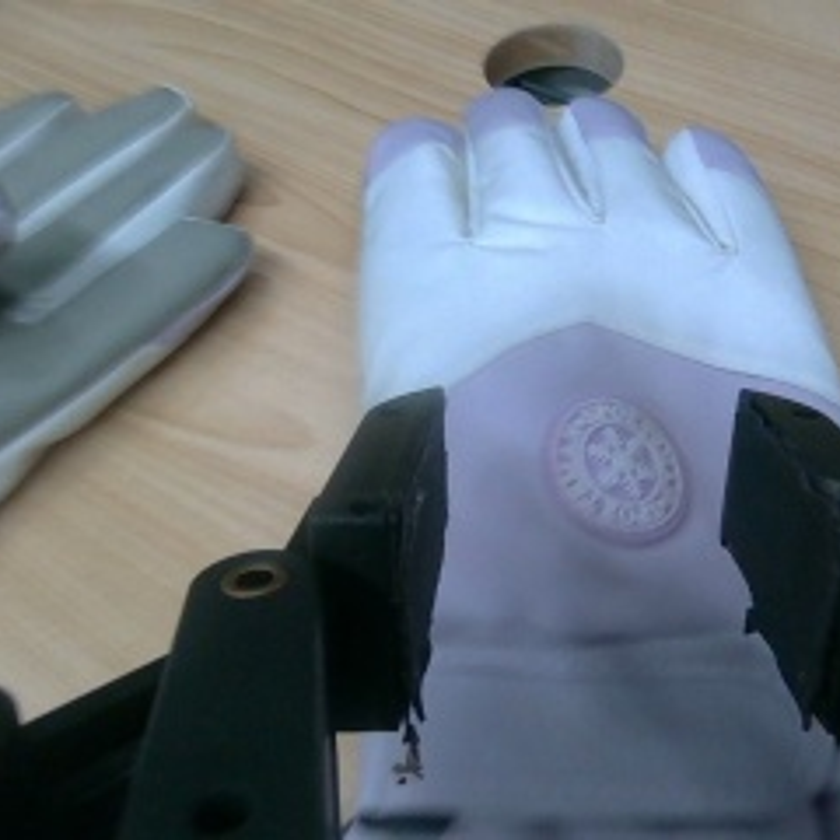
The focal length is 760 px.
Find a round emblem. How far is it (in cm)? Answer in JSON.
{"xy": [614, 456], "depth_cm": 14.1}
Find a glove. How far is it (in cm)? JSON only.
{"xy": [64, 201], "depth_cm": 21.4}
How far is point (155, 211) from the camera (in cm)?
21.1
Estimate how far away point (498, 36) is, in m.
0.283
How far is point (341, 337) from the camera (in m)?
0.209
